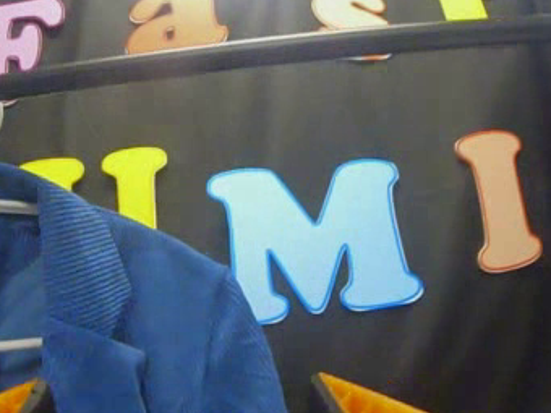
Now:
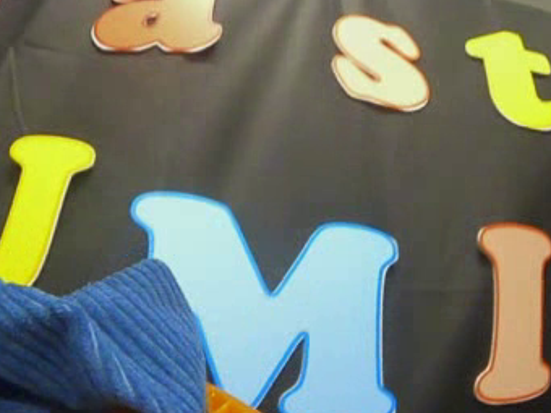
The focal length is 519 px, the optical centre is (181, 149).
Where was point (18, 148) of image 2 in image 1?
[107, 164]
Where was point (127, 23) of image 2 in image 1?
[151, 40]
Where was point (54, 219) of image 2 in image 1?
[153, 210]
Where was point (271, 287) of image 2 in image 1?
[314, 219]
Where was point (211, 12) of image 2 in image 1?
[214, 14]
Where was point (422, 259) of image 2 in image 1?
[417, 173]
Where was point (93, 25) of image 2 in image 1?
[125, 48]
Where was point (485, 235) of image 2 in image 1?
[461, 145]
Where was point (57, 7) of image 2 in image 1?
[91, 39]
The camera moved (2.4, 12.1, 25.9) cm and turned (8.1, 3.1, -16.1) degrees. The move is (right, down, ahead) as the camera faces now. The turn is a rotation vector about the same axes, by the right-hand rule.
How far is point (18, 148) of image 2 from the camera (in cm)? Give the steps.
Match in image 1: (107, 164)
Lens distortion: too large to triangulate
Depth by eye ≈ 75.0 cm
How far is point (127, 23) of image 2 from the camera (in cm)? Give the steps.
Match in image 1: (151, 40)
Lens distortion: too large to triangulate
Depth by eye ≈ 88.8 cm
